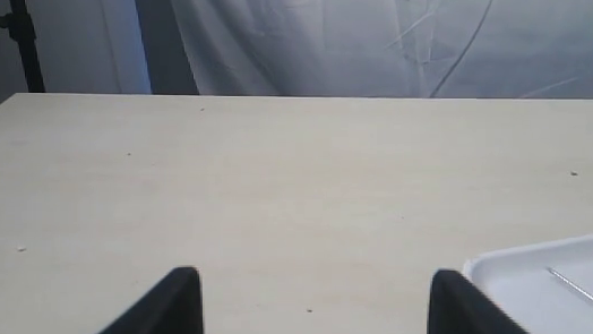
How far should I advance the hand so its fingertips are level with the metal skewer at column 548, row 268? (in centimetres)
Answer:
Approximately 24.6 centimeters.
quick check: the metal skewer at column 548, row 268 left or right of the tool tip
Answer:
Right.
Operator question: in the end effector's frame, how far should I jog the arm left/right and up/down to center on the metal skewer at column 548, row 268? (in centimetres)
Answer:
Right: 16.6 centimeters, down: 14.3 centimeters.
